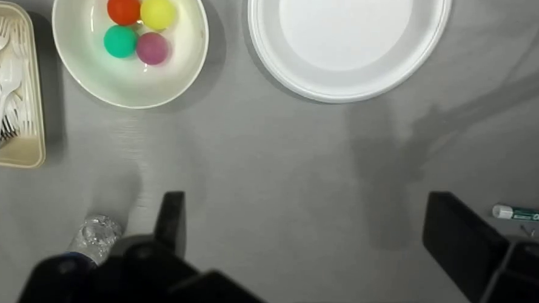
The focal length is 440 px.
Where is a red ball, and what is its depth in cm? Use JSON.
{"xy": [124, 8], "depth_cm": 51.4}
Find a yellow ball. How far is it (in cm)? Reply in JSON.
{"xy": [157, 13], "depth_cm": 51.2}
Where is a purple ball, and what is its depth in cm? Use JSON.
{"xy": [153, 48], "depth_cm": 53.0}
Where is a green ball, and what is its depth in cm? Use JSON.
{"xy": [120, 42], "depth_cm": 52.9}
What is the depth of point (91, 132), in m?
0.634
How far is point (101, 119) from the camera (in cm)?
62.4
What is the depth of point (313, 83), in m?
0.556
